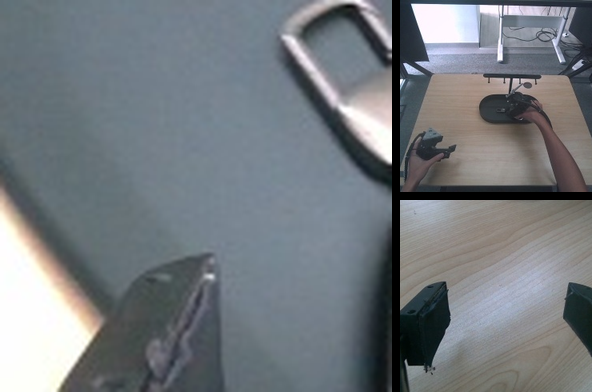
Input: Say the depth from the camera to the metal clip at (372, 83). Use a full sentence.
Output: The distance between the lens and the metal clip at (372, 83) is 6.6 inches.
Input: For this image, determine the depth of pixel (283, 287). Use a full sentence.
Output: The scene depth at pixel (283, 287) is 6.3 inches.
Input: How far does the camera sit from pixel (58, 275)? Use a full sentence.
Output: Seen from the camera, pixel (58, 275) lies at a depth of 6.6 inches.
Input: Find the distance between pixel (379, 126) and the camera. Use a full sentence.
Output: The depth of pixel (379, 126) is 6.5 inches.
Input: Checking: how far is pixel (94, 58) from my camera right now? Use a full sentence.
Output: Pixel (94, 58) lies at roughly 7.1 inches from the camera.
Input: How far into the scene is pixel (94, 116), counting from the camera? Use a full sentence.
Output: Seen from the camera, pixel (94, 116) lies at a depth of 6.9 inches.
